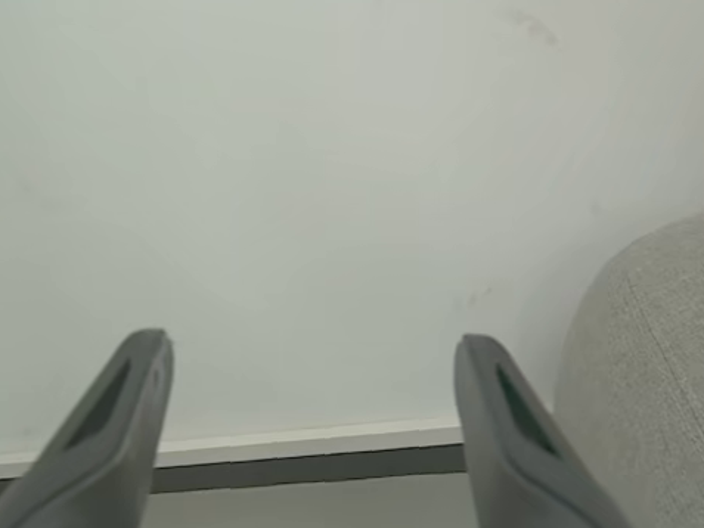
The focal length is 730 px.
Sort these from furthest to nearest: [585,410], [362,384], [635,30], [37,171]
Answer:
[362,384] > [37,171] > [635,30] > [585,410]

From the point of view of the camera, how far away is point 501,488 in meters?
0.083

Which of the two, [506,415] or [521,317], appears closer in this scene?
[506,415]

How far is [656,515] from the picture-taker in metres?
0.318

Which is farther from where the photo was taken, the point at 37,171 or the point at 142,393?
the point at 37,171

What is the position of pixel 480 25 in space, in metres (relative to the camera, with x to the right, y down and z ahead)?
(0.091, -0.172, 0.532)

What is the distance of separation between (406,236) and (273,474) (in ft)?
1.045

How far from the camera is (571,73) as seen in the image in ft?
1.786

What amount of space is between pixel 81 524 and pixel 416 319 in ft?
1.931

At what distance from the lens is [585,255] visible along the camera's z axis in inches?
24.30

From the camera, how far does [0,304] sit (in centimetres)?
67.9

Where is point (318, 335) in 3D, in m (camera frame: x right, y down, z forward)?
(-0.034, 0.068, 0.674)

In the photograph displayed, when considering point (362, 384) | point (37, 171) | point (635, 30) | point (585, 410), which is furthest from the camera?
point (362, 384)

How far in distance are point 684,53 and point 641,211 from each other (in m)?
0.126

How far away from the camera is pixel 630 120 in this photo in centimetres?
55.9

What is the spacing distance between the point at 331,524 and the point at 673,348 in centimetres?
45.9

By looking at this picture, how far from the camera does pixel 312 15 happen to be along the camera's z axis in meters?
0.536

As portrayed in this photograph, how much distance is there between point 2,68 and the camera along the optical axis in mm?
567

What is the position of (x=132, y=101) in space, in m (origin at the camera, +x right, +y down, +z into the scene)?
(-0.178, -0.130, 0.574)

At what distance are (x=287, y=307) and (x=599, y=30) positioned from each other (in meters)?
0.343

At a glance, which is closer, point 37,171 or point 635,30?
point 635,30

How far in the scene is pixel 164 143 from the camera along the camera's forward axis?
1.936 feet

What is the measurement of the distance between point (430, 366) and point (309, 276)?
148mm
